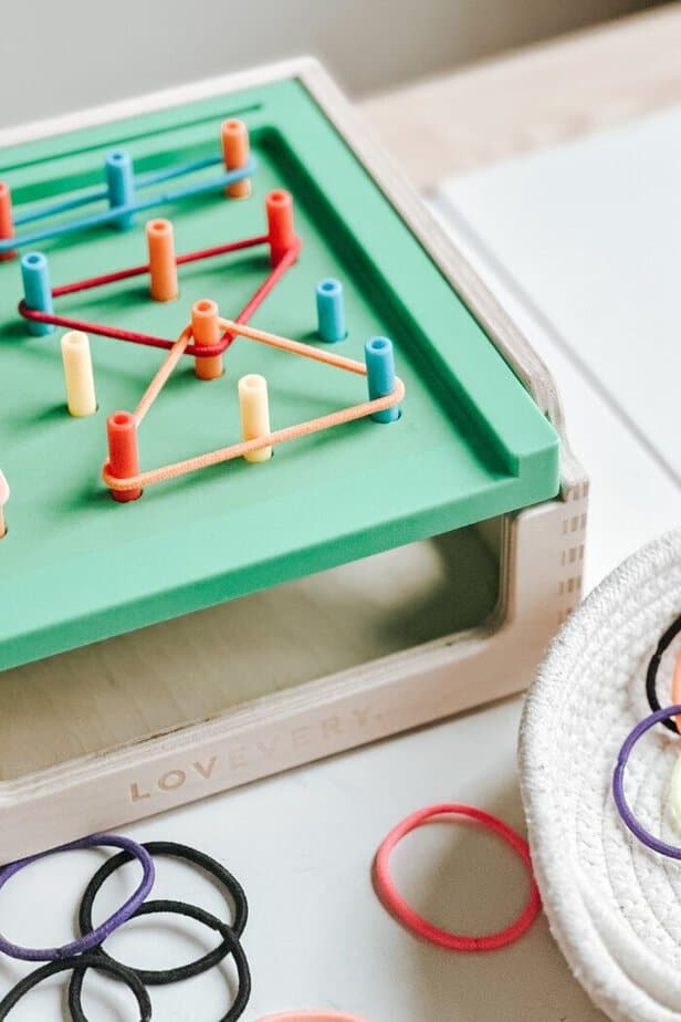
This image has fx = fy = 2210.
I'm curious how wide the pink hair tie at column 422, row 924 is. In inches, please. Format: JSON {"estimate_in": 1.6}
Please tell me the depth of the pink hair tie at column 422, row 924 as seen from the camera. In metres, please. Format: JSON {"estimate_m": 0.545}
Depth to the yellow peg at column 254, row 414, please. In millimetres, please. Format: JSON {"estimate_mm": 559}
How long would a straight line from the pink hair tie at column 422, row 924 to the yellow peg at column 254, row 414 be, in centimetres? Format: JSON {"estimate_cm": 13.4}
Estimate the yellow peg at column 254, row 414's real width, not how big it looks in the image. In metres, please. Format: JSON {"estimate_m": 0.007}
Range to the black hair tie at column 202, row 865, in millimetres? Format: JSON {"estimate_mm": 562}
